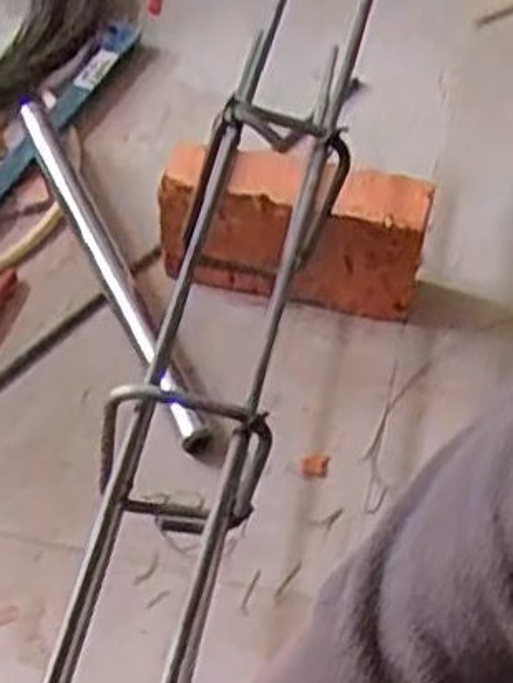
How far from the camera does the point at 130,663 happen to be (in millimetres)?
631

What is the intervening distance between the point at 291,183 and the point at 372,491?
0.721 feet

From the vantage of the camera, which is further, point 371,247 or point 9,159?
point 9,159

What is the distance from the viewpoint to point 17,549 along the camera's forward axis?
2.249 ft

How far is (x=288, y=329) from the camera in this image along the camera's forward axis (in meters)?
0.773

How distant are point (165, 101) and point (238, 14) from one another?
107mm

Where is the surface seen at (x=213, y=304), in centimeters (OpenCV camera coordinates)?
(-3.3, -2.7, 80.5)

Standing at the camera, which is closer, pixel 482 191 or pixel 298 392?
pixel 298 392

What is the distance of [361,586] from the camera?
11.58 inches

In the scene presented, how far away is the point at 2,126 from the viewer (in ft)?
3.005

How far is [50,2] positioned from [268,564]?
0.604 m

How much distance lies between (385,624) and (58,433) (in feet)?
1.572

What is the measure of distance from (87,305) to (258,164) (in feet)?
0.526

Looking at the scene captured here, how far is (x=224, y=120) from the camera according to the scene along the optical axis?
2.104ft

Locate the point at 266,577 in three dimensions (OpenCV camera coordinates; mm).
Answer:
(7, 153, 675)

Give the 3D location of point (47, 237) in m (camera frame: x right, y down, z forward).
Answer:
(-0.165, -0.081, 0.839)

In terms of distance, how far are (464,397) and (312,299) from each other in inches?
5.09

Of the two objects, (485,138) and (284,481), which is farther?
(485,138)

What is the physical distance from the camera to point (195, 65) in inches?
39.03

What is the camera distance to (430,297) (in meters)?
0.802

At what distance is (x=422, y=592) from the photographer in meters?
0.284
